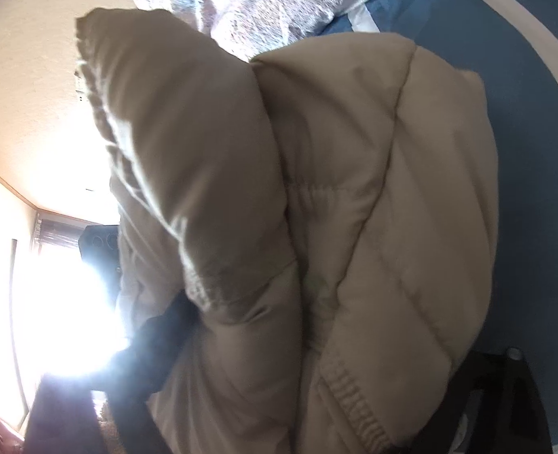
**Question:** How far away from the viewer does the point at (x=463, y=58) sit? Reply in plain English.
**Answer:** Looks like 9.4cm.

**Question:** does the point at (x=447, y=55) sit closer to the lens than the point at (x=320, y=33) does
**Answer:** yes

**Question:** Not the pixel distance, the real one: how far is the point at (x=82, y=148) from the point at (x=275, y=20)? Reply in plain English.
**Answer:** About 111.9cm, straight-line.

